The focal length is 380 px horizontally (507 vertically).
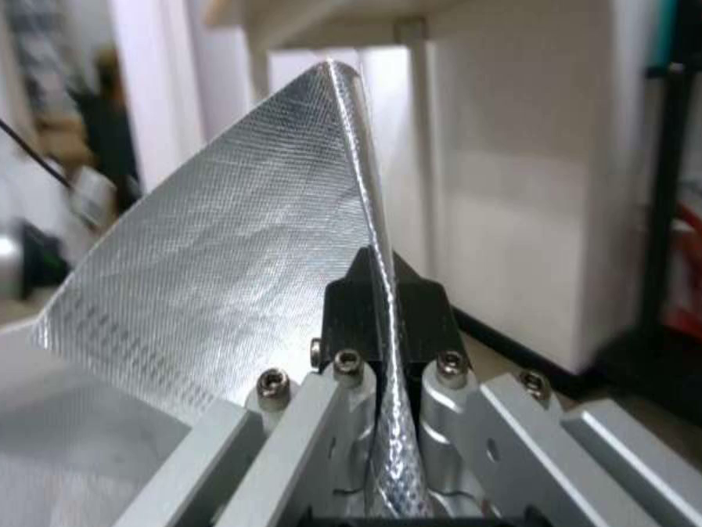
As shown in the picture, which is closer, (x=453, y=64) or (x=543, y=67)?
(x=543, y=67)

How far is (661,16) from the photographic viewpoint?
73.3cm

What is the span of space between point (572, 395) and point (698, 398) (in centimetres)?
22.0

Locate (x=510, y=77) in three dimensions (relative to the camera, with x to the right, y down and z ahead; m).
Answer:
(0.378, -0.329, 0.895)

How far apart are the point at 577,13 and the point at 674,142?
0.26m

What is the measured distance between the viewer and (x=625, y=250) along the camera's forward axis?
2.685 feet

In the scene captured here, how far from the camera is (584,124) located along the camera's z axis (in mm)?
773

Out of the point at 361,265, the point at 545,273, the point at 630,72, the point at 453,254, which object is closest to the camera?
the point at 361,265

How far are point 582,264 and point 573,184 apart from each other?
0.437 ft

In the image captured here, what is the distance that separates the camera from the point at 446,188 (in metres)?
1.17

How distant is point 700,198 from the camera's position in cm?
78.0

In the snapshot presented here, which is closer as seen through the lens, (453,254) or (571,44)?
(571,44)

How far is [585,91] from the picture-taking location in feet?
2.49

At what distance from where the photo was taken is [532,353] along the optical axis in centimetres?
99.4

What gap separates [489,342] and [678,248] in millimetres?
468

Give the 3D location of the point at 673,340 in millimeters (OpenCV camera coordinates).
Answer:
(726, 130, 857)

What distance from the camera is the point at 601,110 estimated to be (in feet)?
2.43

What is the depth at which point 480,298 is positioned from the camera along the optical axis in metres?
1.13

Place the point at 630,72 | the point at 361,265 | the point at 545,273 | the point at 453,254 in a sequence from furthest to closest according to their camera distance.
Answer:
the point at 453,254
the point at 545,273
the point at 630,72
the point at 361,265

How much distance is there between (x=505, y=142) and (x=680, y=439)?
59.8cm

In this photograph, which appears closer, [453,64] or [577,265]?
[577,265]

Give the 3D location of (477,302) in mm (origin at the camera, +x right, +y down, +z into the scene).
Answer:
(379, 89, 1142)

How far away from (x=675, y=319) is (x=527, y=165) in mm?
410
